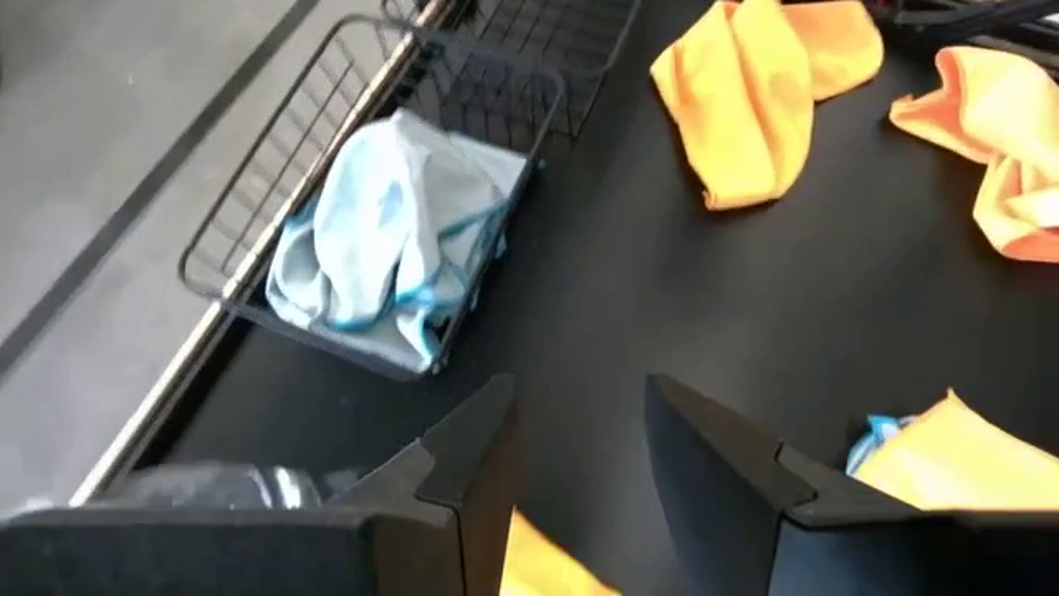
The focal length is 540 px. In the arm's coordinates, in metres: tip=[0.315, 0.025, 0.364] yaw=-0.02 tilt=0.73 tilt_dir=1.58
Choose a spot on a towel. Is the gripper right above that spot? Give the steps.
Towel: at (381, 250)
Going straight down, the gripper lands at: (560, 487)
Offset right in the picture: about -0.152 m
Offset up in the picture: about 0.190 m
Picture right, in the arm's axes = (cos(yaw), sin(yaw)) = (cos(-0.02), sin(-0.02)) = (1.000, -0.020)
Picture up, in the arm's axes = (-sin(yaw), cos(yaw)) = (0.020, 1.000)
Move = offset right * picture right + offset up * picture up = -0.152 * (1.000, -0.020) + 0.190 * (0.020, 1.000) = (-0.148, 0.193) m
Target = tip + move = (0.315, 0.025) + (-0.148, 0.193) = (0.167, 0.218) m
Length of the move = sqrt((-0.148)^2 + 0.193^2) = 0.243 m
Lined up (within 0.02 m)? 0.243 >= 0.02, so no
